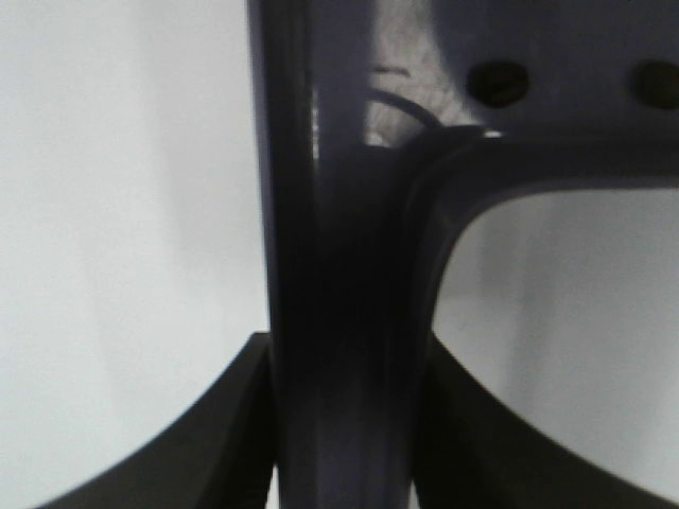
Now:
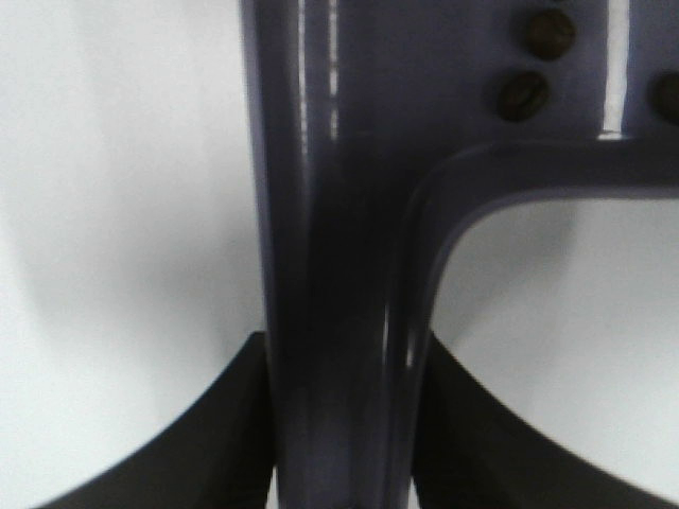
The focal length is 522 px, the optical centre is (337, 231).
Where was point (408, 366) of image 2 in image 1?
on the gripper
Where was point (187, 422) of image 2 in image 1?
on the gripper
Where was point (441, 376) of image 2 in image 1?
on the gripper
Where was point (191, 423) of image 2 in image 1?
on the gripper
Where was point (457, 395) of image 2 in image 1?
on the gripper
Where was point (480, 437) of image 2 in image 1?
on the gripper
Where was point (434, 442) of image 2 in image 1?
on the gripper
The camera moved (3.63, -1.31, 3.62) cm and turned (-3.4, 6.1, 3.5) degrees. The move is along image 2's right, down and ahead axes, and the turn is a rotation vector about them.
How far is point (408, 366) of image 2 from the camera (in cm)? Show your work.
Same point in image 1: it moves with the camera, so can't triangulate
Depth ≈ 11.0 cm
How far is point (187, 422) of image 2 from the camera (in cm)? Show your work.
Same point in image 1: it moves with the camera, so can't triangulate
Depth ≈ 8.0 cm
